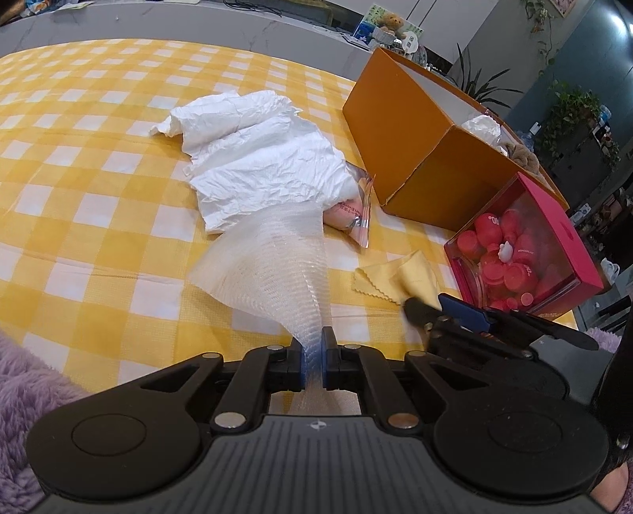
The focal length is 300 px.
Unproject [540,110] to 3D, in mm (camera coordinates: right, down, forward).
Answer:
(1960, -1347, 1751)

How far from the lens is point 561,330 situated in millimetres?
154

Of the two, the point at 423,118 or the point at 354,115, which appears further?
the point at 354,115

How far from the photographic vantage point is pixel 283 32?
47.01 inches

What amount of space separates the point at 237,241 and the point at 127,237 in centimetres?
8.7

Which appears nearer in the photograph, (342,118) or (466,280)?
(466,280)

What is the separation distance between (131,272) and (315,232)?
113 mm

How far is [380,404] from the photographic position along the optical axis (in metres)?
0.07

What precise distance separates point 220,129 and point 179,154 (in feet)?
0.14

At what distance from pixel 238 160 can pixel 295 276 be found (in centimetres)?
10.9

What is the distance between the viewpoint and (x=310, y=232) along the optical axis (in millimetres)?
148

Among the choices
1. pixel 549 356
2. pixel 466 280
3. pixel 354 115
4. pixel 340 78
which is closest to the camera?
pixel 549 356

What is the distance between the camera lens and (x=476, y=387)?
0.234 feet

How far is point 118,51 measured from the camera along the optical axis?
287 millimetres

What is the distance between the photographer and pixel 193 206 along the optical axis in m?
0.20

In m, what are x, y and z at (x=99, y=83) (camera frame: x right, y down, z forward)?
(-0.265, -0.222, 0.234)

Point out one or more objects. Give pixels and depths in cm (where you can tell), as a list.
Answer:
- pink snack packet (352, 214): 22.2 cm
- translucent white mesh sheet (277, 269)
- open orange box (400, 131): 25.8 cm
- crumpled white cloth (261, 158): 19.8 cm
- red box (526, 245): 21.4 cm
- yellow checked tablecloth (99, 158): 18.3 cm

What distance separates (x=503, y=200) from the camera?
0.24 m
